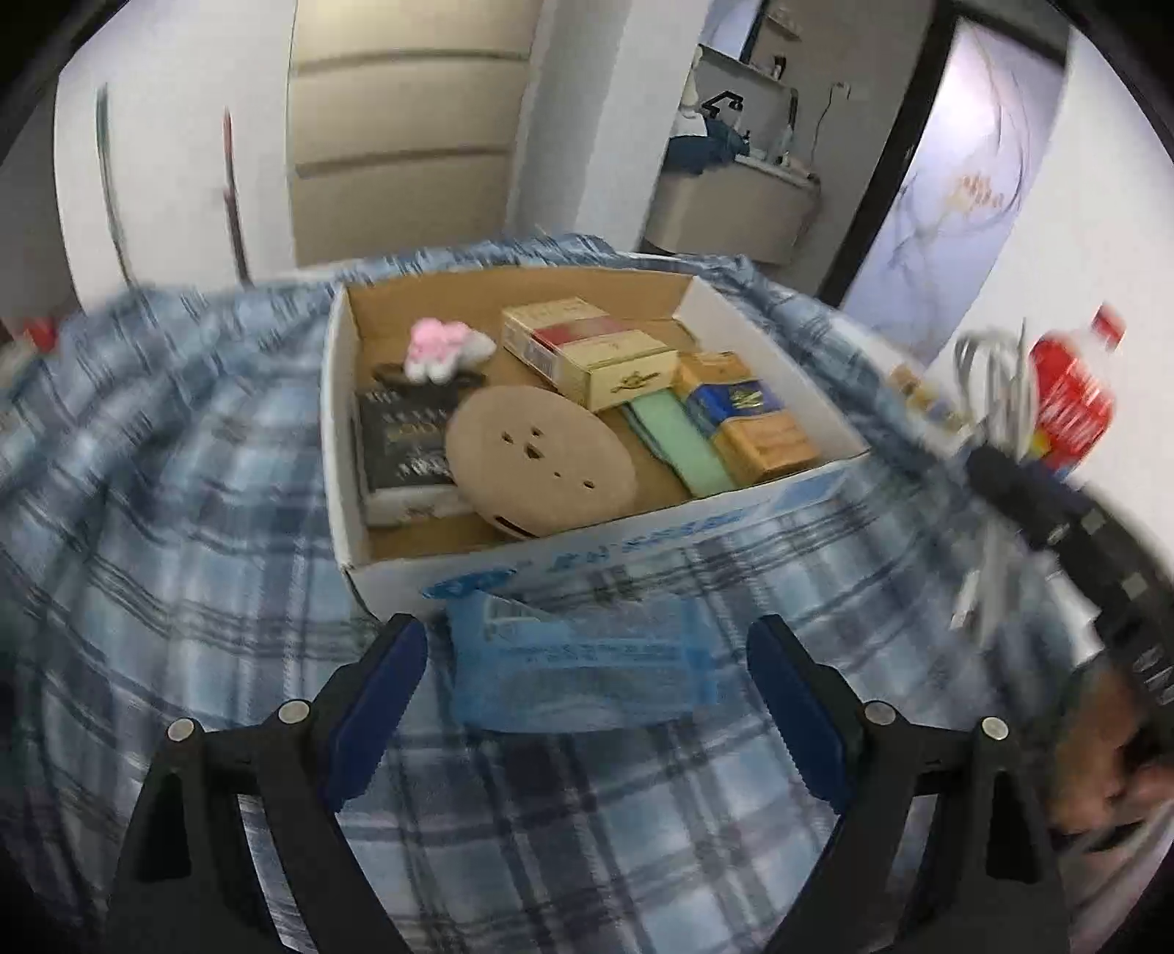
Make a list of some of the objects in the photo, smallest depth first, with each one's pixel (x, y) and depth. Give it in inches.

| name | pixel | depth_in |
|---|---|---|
| blue plastic packet | [519, 668] | 4.8 |
| white cardboard box | [420, 586] | 5.0 |
| black box | [405, 473] | 6.2 |
| round beige object | [532, 461] | 6.6 |
| pink and white toy | [437, 348] | 7.9 |
| beige and red box | [594, 358] | 8.1 |
| green sponge | [658, 417] | 8.9 |

